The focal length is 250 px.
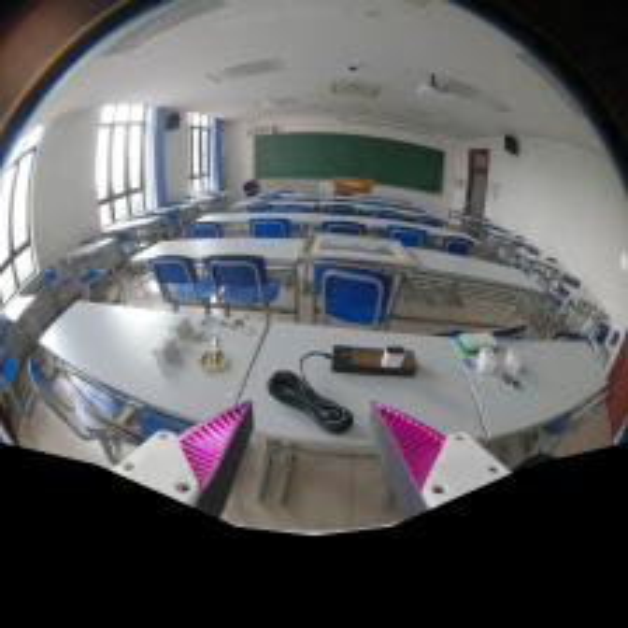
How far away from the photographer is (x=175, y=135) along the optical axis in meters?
3.500

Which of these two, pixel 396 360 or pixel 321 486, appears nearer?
pixel 396 360

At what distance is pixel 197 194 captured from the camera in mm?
5097

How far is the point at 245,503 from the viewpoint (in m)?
0.869

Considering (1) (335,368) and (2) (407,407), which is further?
(1) (335,368)

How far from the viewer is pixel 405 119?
4.491 meters

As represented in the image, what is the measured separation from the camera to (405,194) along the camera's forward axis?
20.644 ft

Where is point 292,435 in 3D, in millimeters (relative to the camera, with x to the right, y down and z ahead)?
(-44, 252, 458)

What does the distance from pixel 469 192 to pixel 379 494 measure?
288.16 inches

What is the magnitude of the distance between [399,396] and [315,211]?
2825 mm

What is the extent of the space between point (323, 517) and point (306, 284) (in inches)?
79.51

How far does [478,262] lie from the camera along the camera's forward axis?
1487 millimetres

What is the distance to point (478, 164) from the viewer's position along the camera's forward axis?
176.74 inches

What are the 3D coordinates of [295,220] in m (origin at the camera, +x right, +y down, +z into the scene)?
(-0.171, -0.856, 2.147)

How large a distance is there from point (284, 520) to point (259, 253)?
1410 millimetres

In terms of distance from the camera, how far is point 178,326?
688 millimetres

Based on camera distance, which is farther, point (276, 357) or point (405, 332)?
point (405, 332)

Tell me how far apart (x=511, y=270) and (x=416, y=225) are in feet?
3.844

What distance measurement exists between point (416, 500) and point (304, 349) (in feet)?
2.080

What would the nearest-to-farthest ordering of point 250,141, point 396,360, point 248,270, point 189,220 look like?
1. point 396,360
2. point 248,270
3. point 189,220
4. point 250,141

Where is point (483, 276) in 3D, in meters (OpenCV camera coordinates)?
(1.054, -0.230, 1.249)

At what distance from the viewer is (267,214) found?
2352mm

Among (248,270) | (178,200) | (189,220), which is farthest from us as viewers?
(178,200)
